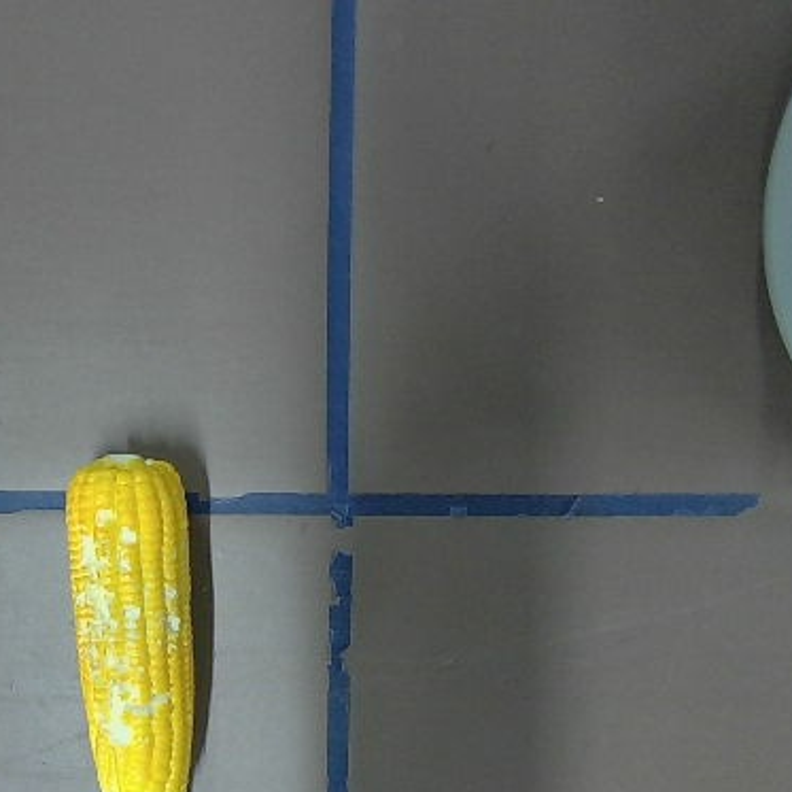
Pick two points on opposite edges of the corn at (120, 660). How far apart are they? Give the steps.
Actual size ≈ 4.8 cm
Opposite edges: (80, 663), (194, 656)
Apparent size = √((194 - 80)² + (663 - 656)²) = 114 px
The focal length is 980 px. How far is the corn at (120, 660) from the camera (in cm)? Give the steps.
Distance = focal length · actual size / apparent size = 980 · 4.8 / 114 = 41.3 cm
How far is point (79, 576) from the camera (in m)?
0.404
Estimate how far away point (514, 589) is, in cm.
44.3
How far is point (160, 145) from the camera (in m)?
0.415
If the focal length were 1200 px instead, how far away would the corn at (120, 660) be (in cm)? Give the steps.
Distance = focal length · actual size / apparent size = 1200 · 4.8 / 114 = 50.5 cm
